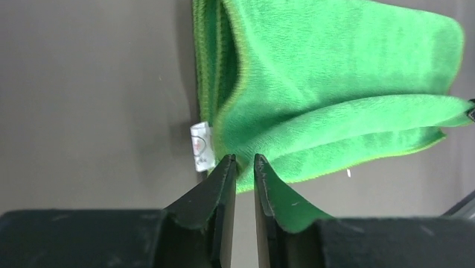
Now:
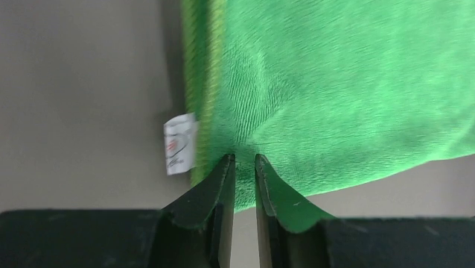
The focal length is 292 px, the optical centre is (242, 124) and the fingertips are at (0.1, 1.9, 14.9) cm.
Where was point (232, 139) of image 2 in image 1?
[240, 142]
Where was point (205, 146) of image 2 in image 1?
[219, 149]
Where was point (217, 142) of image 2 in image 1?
[228, 145]
